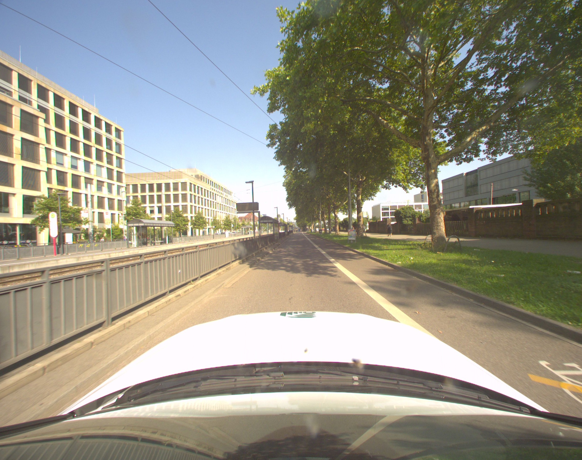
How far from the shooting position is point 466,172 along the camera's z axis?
2531 inches

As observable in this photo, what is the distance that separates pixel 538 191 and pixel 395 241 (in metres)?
19.1

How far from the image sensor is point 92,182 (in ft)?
163

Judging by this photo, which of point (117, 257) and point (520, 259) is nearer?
point (520, 259)

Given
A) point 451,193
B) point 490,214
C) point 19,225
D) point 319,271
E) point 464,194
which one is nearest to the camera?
point 319,271

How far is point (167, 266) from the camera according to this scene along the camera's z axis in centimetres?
460

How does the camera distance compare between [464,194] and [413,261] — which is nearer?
[413,261]

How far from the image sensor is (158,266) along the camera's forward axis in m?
4.30

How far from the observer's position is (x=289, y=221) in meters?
67.9

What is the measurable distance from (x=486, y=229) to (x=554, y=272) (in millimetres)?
15416

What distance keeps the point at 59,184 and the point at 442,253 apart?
63.6 meters

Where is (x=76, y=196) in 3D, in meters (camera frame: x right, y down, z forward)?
(-46.21, -6.69, 46.10)

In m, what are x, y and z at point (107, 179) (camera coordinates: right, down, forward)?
(-46.42, -12.01, 53.87)

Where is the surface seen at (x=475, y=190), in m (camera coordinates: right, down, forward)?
(50.60, -10.60, 61.03)

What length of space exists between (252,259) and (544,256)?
1113cm

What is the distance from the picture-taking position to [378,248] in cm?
1363

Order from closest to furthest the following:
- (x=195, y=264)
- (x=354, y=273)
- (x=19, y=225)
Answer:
1. (x=195, y=264)
2. (x=354, y=273)
3. (x=19, y=225)

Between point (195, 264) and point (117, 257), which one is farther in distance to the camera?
point (117, 257)

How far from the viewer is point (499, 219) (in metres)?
16.7

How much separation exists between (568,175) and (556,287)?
88.1 feet

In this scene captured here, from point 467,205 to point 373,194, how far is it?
20770mm

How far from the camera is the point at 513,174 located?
4989cm

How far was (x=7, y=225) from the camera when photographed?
1233 inches
